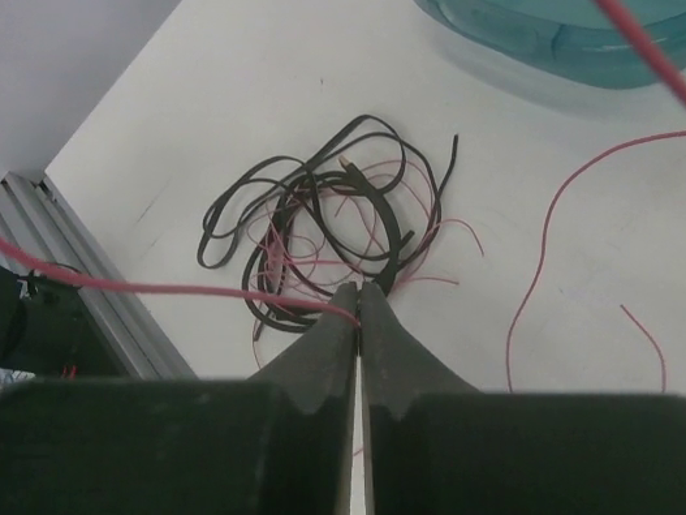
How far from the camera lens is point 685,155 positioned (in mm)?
313

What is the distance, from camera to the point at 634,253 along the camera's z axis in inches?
12.11

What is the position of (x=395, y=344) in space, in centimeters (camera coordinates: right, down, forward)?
(1.0, 1.7, 9.8)

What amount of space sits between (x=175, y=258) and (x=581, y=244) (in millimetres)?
354

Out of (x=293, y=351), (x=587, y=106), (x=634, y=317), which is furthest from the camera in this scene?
(x=587, y=106)

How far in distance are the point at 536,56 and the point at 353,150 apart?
0.172 meters

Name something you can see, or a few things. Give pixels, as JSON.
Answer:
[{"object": "black cord", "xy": [322, 204]}, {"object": "thin red wire", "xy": [139, 286]}, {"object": "thin pinkish-red wire", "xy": [466, 224]}]

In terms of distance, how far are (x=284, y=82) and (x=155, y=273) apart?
0.737 feet

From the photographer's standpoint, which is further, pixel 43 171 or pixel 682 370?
pixel 43 171

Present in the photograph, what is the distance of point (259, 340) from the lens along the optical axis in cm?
41.1

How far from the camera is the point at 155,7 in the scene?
0.681m

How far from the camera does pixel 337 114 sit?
1.502ft

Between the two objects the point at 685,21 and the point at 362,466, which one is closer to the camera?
the point at 685,21

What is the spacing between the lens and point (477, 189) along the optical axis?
0.370 meters

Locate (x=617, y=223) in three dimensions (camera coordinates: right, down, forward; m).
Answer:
(0.176, -0.022, 0.318)

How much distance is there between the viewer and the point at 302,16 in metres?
0.527

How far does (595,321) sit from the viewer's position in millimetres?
305

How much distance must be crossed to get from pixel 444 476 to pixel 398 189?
37.7 cm
